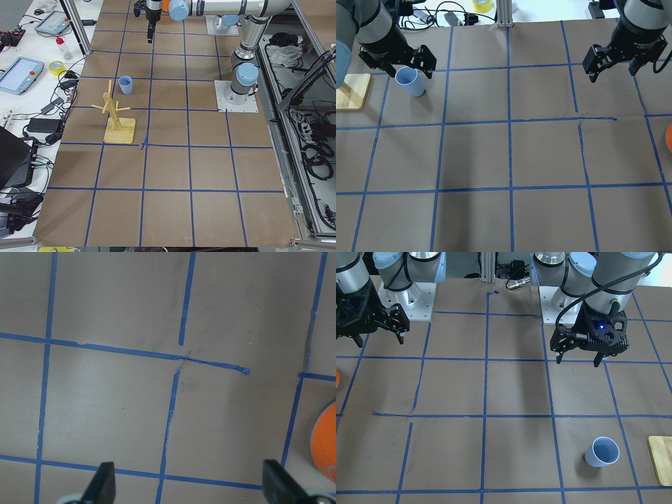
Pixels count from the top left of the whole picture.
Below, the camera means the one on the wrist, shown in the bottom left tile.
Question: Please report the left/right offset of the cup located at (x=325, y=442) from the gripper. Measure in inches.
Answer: Approximately 10.3 in to the right.

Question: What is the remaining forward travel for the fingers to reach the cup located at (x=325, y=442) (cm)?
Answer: Around 26.4 cm to go.

